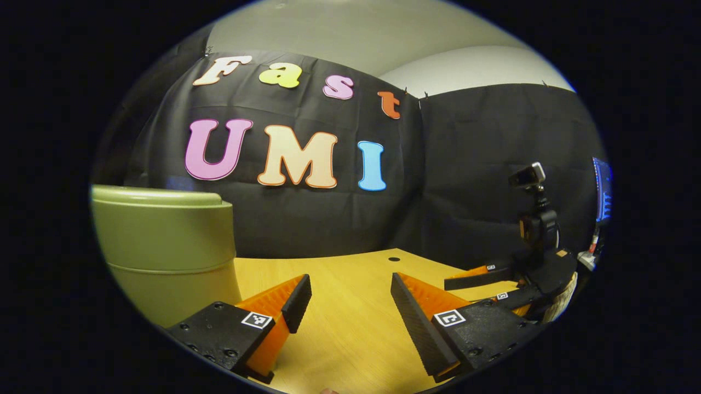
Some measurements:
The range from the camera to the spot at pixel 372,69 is 156.8 cm.
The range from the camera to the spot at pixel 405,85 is 125.6 cm.
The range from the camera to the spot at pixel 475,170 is 72.1 cm.
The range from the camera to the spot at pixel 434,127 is 87.9 cm.
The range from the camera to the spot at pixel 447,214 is 76.4 cm.
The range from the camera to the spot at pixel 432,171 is 86.5 cm.
